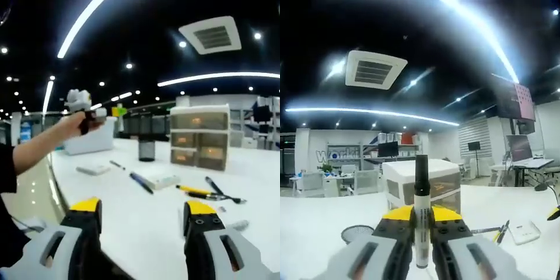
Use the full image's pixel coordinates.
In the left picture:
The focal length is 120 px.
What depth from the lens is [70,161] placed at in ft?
1.813

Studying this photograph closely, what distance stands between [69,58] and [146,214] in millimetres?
3577

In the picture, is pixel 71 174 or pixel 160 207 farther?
pixel 71 174

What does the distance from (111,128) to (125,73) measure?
3.461 meters

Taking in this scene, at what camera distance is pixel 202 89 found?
451.3 cm

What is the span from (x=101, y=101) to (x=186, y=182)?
19.281ft

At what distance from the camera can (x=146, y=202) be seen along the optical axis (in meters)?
0.231

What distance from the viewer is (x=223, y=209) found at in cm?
15.6

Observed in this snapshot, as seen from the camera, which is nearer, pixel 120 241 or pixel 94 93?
pixel 120 241

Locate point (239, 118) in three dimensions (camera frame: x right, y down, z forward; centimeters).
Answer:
(382.0, -88.8, 355.8)

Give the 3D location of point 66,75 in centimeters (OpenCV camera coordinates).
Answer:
(-239.7, -211.7, 308.2)

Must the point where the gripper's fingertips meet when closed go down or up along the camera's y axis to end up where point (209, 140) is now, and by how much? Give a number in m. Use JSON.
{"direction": "up", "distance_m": 0.060}

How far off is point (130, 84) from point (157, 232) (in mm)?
4902

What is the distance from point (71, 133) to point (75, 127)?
0.073 ft

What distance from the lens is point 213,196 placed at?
21.1 centimetres

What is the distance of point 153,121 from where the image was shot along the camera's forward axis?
5.675 meters

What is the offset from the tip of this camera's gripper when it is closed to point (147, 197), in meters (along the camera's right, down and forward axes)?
(-0.001, 0.066, 0.126)

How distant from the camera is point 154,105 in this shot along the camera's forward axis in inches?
227.66

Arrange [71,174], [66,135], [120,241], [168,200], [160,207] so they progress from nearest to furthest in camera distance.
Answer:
1. [120,241]
2. [160,207]
3. [168,200]
4. [66,135]
5. [71,174]

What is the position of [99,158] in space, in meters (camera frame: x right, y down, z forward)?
(-0.222, 0.099, 0.647)

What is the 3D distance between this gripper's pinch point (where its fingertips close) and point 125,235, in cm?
8.7

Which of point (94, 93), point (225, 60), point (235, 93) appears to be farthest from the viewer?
point (94, 93)

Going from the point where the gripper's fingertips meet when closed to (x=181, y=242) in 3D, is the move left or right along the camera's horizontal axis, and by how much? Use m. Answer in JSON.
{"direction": "right", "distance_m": 0.039}

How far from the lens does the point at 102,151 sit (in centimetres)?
83.3

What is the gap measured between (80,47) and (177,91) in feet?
14.103

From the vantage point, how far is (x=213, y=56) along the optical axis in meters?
2.121
